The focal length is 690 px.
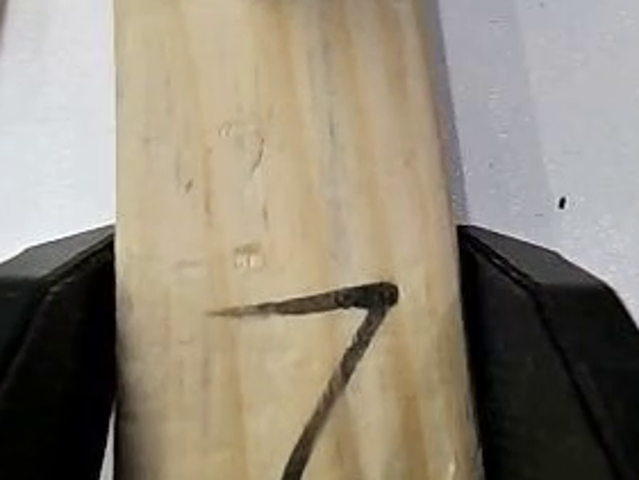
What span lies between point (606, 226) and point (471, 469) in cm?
4.4

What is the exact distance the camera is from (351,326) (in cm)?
8.1

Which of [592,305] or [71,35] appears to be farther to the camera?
[71,35]

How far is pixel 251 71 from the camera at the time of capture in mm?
86

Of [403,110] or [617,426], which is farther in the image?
[403,110]

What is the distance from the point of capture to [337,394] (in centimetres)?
7.9

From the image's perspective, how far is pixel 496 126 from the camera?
0.341 ft

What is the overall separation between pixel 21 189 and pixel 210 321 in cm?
4.3

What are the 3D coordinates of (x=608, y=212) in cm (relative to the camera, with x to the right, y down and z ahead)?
(4.3, -0.4, 10.3)

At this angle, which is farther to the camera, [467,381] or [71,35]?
[71,35]

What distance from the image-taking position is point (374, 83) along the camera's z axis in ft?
0.282

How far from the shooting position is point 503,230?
10.2 centimetres

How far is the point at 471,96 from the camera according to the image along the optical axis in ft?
0.345

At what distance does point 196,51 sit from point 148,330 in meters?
0.035

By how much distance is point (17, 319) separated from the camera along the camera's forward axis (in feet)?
0.216

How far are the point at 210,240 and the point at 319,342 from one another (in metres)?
0.018

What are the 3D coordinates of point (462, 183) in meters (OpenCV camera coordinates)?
(0.022, -0.009, 0.104)

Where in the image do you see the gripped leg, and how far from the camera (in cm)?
(274, 164), 8.4 cm
